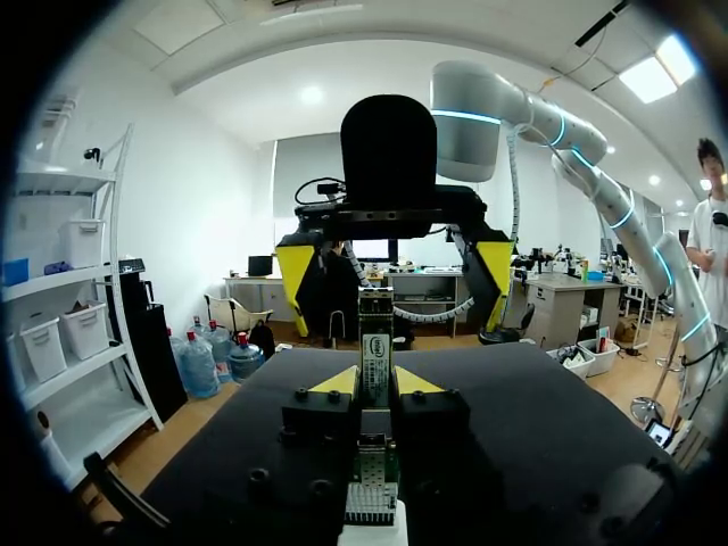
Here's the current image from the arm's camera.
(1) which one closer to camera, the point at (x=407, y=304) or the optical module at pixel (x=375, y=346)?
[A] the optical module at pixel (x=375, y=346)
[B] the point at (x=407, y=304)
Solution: A
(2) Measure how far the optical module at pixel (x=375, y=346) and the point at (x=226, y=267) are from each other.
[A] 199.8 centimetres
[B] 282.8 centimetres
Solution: B
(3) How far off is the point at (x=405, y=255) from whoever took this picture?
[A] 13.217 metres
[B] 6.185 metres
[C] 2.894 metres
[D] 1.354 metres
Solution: C
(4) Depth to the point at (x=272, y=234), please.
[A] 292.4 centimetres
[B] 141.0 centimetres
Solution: A
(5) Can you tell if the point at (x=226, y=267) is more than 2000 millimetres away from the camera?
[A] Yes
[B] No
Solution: A
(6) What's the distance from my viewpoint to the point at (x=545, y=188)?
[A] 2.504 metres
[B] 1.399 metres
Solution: A
